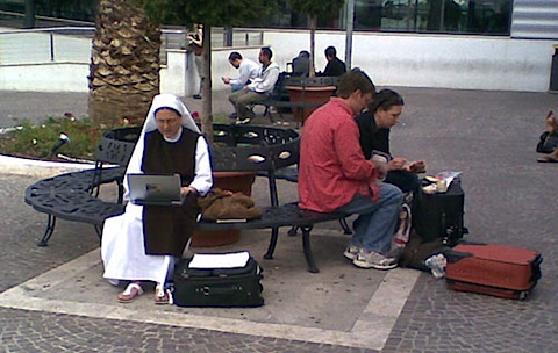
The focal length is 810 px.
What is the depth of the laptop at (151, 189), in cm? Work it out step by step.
Opposite edges: (128, 188), (181, 187)
Physical size: about 34.4 cm
Size in pixels = sqrt((181 - 128)^2 + (188 - 187)^2) = 53 px
Distance = focal length * physical size / size in pixels = 810 * 34.4 / 53 = 525.7 cm
